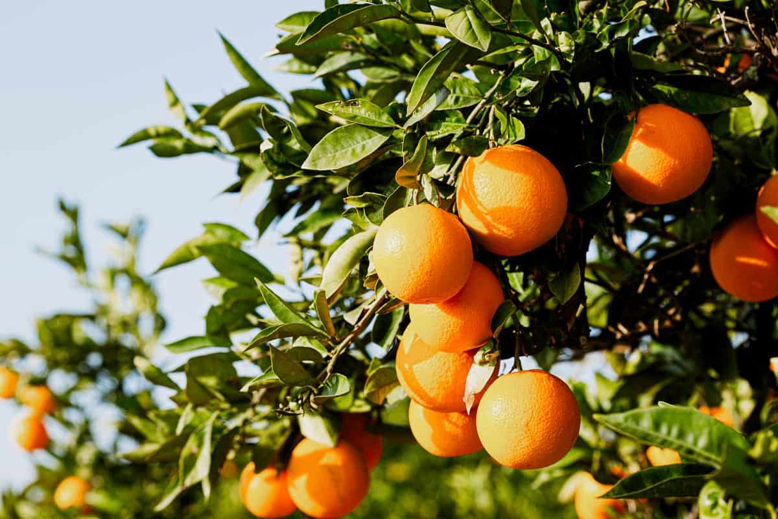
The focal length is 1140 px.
In the real scene, the green leaf at pixel <662, 482> and the citrus fruit at pixel <511, 199> are separated by 21cm, point to point.
The distance of point <742, 198> from point <729, 441> is about 37cm.
For point <742, 198> versus the citrus fruit at pixel <511, 199>, closer to the camera is the citrus fruit at pixel <511, 199>.
The estimated depth of the green leaf at pixel <662, 482> from the camera is 70cm.
The distance from the camera to point <595, 58> is 85cm.
The photo places point <699, 91> at a depth of 87cm.
In camera coordinates, point <729, 441> has a depth of 67cm.
The Euclidean distance from point <699, 91> to point <595, 58> measures 9cm.
